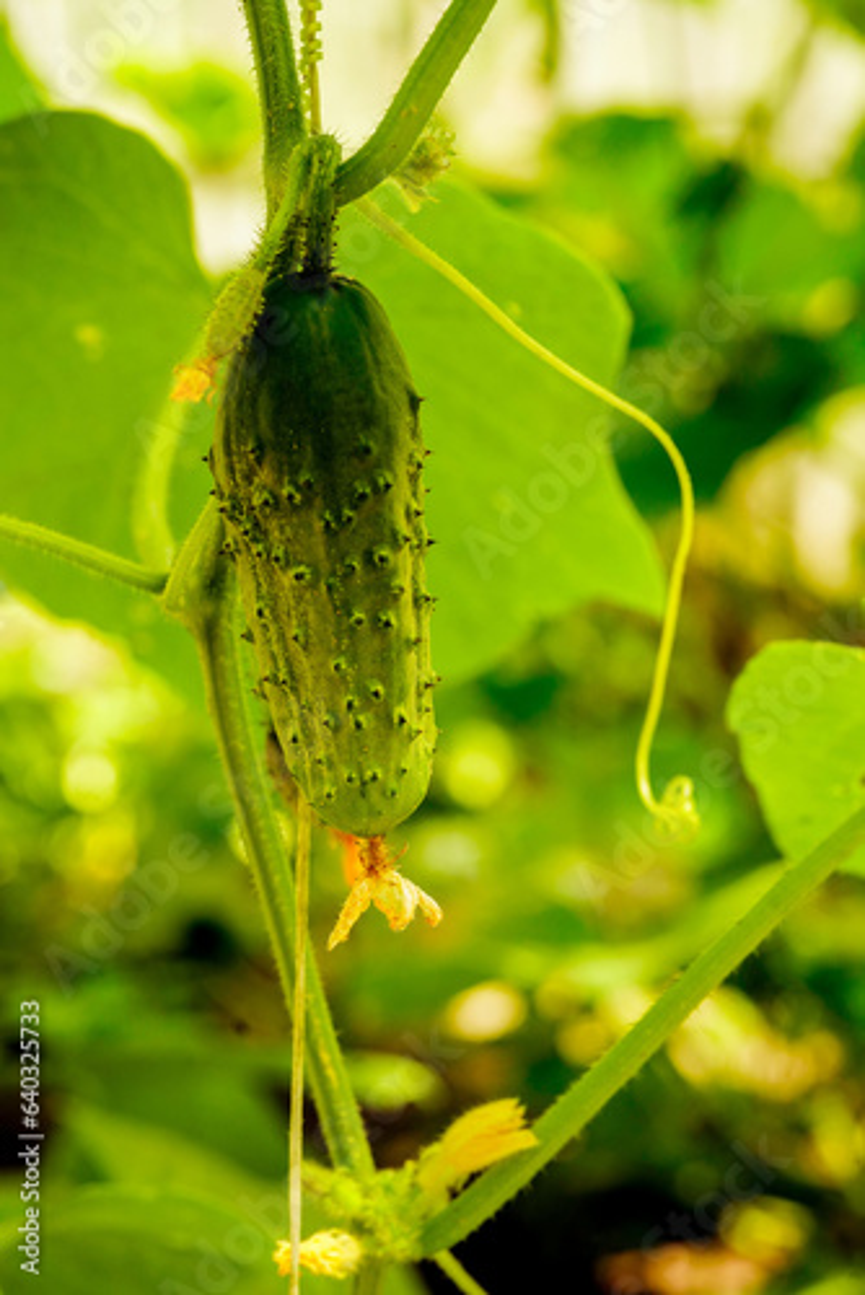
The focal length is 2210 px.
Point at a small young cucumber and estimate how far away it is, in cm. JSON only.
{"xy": [332, 547], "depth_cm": 31.0}
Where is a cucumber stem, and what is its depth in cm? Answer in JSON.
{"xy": [260, 817], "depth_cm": 35.5}
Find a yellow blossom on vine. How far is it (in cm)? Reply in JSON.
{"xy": [475, 1146], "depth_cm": 35.4}
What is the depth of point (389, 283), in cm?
46.3
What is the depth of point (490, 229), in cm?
45.3
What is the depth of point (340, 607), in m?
0.311
